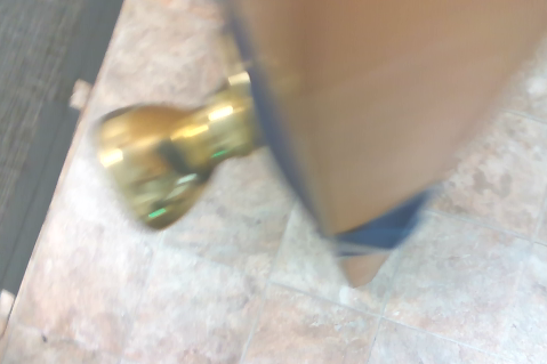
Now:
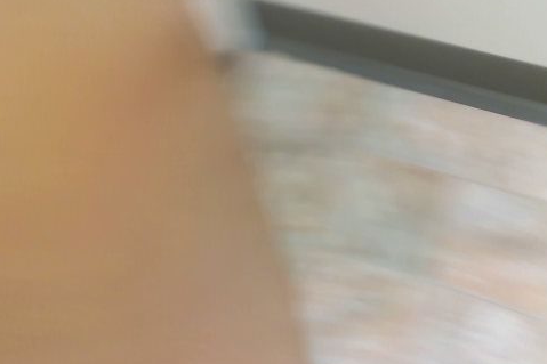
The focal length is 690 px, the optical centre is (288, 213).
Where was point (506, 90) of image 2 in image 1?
out of view
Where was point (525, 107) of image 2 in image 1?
out of view
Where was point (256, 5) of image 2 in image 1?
out of view
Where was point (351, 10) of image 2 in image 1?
out of view
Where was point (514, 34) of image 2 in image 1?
out of view
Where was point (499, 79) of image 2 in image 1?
out of view
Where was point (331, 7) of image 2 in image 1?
out of view
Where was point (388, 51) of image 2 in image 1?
out of view
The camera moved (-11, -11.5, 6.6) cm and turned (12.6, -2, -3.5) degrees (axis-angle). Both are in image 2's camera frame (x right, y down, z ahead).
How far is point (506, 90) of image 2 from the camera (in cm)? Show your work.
In image 1: out of view, so can't triangulate
Estimated depth ≈ 128.7 cm
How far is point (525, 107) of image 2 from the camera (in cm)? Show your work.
In image 1: out of view, so can't triangulate
Estimated depth ≈ 128.7 cm
